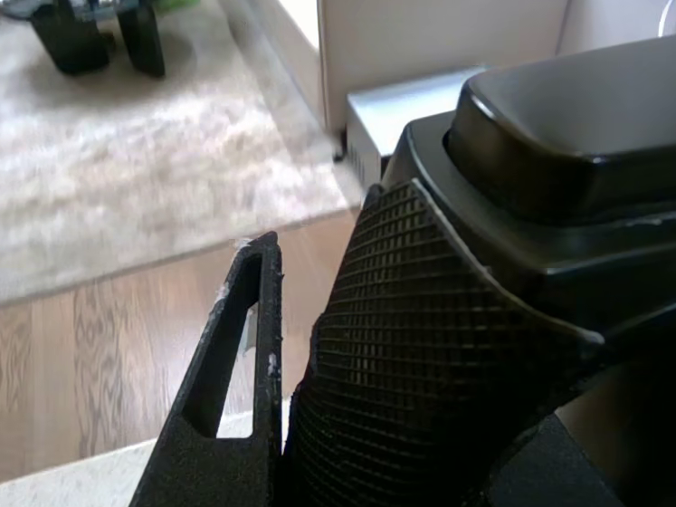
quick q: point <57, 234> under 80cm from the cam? no
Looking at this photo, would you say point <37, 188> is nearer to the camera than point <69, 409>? no
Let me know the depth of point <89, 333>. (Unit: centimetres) The depth is 169cm.
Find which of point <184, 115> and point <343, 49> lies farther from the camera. That's point <184, 115>.
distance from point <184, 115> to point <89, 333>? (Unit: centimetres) About 121cm.
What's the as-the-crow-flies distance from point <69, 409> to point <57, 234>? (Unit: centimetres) Roughly 77cm in a straight line.
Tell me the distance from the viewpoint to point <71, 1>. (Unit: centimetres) It's 232cm away.
